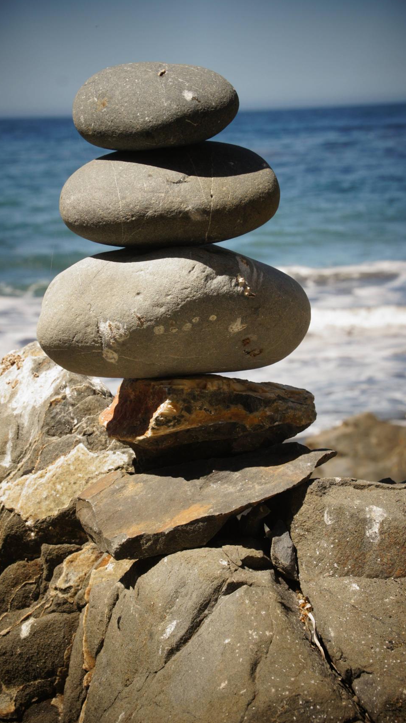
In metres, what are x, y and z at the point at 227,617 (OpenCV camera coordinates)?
(0.11, 1.14, 2.94)

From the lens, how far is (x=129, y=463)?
4.05 m

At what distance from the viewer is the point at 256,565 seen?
10.6ft

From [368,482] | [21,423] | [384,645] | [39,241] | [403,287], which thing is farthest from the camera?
[39,241]

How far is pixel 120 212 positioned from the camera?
324cm

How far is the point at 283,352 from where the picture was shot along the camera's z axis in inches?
146

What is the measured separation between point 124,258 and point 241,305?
0.68 meters

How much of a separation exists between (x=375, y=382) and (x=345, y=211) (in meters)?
11.7

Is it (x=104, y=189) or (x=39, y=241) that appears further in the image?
(x=39, y=241)

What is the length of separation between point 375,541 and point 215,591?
2.61 feet

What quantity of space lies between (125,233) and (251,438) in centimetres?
132

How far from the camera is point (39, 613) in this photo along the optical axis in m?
3.73

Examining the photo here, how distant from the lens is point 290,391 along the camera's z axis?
3.89 metres

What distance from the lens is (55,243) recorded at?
15831mm

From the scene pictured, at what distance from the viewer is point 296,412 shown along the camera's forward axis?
3.74 metres

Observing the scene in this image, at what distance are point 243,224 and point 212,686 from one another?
2175 millimetres

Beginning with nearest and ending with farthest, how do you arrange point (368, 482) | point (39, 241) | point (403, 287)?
point (368, 482) < point (403, 287) < point (39, 241)

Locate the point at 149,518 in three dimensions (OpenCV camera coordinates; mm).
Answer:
(-266, 783, 3298)

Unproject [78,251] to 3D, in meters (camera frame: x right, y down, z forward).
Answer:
(-2.85, -2.53, 15.27)

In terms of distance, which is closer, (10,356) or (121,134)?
(121,134)

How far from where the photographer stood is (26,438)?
4.37 m

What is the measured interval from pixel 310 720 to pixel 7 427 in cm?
274

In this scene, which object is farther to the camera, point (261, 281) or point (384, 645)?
point (261, 281)
